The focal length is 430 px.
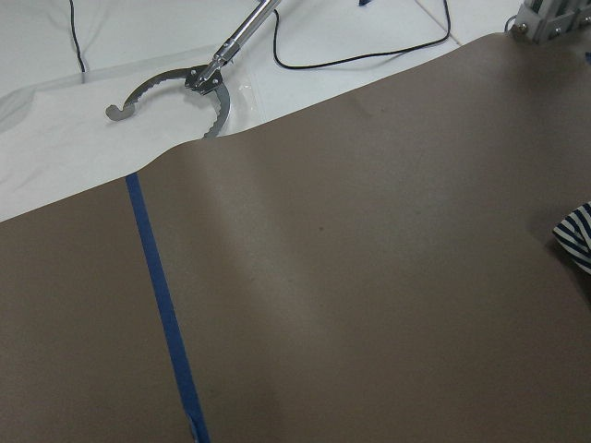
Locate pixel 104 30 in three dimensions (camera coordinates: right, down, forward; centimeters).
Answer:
(-28.4, -28.8, 63.7)

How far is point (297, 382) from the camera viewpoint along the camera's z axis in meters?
0.259

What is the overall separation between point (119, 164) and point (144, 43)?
0.731 ft

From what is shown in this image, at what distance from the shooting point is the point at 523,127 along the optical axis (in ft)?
1.111

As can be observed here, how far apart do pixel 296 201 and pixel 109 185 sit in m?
0.156

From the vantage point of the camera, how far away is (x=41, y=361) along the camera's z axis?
0.282 meters

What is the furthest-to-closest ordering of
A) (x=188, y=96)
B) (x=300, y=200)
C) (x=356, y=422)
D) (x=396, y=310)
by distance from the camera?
1. (x=188, y=96)
2. (x=300, y=200)
3. (x=396, y=310)
4. (x=356, y=422)

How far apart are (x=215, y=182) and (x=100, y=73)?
36.2cm

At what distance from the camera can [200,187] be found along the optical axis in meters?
0.340

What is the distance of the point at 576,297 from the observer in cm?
26.7

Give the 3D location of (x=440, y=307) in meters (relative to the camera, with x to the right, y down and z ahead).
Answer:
(0.092, 0.053, 0.273)

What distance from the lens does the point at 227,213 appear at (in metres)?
0.325

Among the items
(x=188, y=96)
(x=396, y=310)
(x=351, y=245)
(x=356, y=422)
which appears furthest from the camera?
(x=188, y=96)

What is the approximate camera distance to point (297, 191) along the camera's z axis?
0.329 meters

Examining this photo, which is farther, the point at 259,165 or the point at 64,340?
the point at 259,165

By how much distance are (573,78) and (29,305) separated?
462 millimetres

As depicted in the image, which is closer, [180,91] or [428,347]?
[428,347]

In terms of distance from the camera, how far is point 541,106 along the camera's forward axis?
0.347m

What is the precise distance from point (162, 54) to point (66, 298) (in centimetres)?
41.0

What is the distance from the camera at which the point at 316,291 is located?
0.942 feet

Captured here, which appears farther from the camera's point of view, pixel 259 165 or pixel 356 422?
pixel 259 165

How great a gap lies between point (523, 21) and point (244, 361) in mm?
368

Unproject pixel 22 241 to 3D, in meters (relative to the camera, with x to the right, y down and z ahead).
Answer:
(-0.212, 0.013, 0.332)
